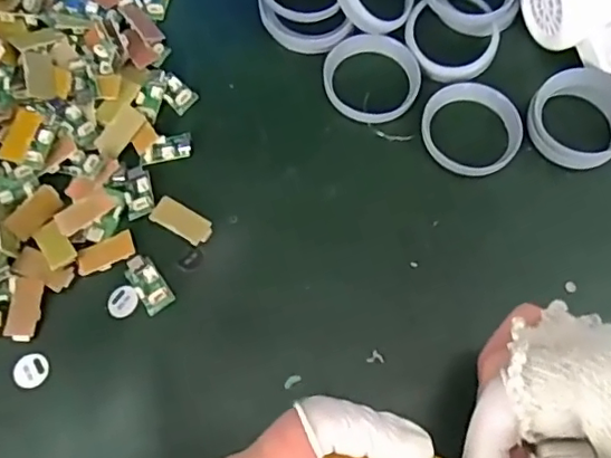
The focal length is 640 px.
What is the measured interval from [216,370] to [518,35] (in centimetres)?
28.7

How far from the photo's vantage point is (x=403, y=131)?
0.382m

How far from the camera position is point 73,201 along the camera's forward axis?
360 millimetres

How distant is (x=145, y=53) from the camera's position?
1.308ft

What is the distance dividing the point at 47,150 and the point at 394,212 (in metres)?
0.199

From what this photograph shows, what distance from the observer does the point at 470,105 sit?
1.277 ft

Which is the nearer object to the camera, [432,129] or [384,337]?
[384,337]

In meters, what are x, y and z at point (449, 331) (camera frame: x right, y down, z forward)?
(0.077, 0.055, 0.336)

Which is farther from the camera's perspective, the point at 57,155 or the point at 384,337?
the point at 57,155

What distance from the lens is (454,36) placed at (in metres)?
0.396

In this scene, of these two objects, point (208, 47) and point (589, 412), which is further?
point (208, 47)

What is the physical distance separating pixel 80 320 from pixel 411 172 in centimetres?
19.8

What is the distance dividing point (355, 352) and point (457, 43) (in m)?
0.205

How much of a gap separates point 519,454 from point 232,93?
26.1cm

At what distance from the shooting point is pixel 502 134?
1.247 ft

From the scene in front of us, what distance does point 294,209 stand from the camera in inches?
14.31

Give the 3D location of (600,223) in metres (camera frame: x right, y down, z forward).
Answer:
(0.172, -0.003, 0.360)

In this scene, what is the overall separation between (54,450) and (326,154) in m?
0.211

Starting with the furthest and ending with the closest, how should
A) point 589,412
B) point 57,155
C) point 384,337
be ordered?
point 57,155 > point 384,337 > point 589,412

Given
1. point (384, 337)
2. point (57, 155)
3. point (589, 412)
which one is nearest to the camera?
point (589, 412)

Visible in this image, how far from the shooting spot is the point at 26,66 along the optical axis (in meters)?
0.384

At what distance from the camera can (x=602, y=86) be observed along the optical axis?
373 mm

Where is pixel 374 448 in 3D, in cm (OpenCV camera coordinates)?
(2.4, 7.7, 22.0)
